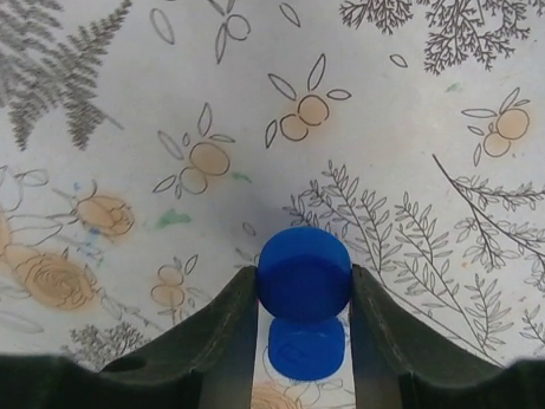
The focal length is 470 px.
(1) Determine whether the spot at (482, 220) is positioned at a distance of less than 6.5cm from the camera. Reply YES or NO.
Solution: NO
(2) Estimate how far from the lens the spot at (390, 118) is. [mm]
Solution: ~139mm
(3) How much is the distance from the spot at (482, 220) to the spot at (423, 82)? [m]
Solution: ~0.054m
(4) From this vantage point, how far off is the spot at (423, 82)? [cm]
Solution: ~13.3cm
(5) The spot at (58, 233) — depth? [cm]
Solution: ~17.1cm
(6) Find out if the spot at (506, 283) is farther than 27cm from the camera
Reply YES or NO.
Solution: NO
